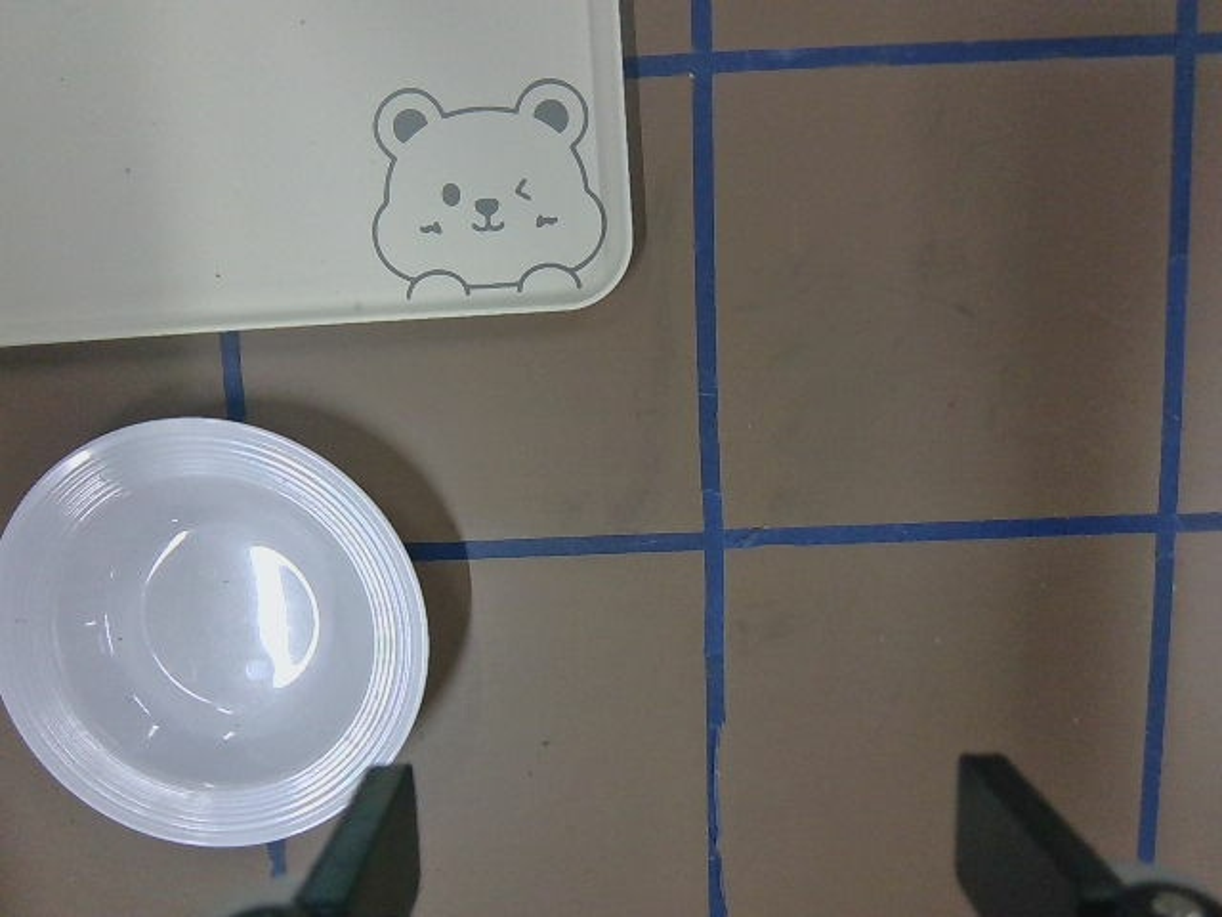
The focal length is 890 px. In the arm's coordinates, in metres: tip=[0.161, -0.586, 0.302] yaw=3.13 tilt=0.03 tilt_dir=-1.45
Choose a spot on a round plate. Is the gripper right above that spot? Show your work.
Round plate: at (214, 631)
Going straight down, the gripper lands at: (642, 521)
Gap right in the picture ~ -0.229 m
Gap up in the picture ~ -0.053 m
Picture right, in the arm's axes = (cos(yaw), sin(yaw)) = (cos(3.13), sin(3.13)) = (-1.000, 0.012)
Picture up, in the arm's axes = (-sin(yaw), cos(yaw)) = (-0.012, -1.000)
Move = gap right * picture right + gap up * picture up = -0.229 * (-1.000, 0.012) + (-0.053) * (-0.012, -1.000) = (0.230, 0.050) m
New position = tip + move = (0.161, -0.586) + (0.230, 0.050) = (0.391, -0.536) m
Distance to move = sqrt(0.230**2 + 0.050**2) = 0.235 m
Lined up (within 0.02 m)? 0.235 >= 0.02, so no
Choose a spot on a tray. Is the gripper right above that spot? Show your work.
Tray: at (222, 163)
Going straight down, the gripper lands at: (642, 521)
Gap right in the picture ~ -0.204 m
Gap up in the picture ~ 0.187 m
Picture right, in the arm's axes = (cos(yaw), sin(yaw)) = (cos(3.13), sin(3.13)) = (-1.000, 0.012)
Picture up, in the arm's axes = (-sin(yaw), cos(yaw)) = (-0.012, -1.000)
Move = gap right * picture right + gap up * picture up = -0.204 * (-1.000, 0.012) + 0.187 * (-0.012, -1.000) = (0.202, -0.189) m
New position = tip + move = (0.161, -0.586) + (0.202, -0.189) = (0.363, -0.775) m
Distance to move = sqrt(0.202**2 + (-0.189)**2) = 0.277 m
Lined up (within 0.02 m)? 0.277 >= 0.02, so no
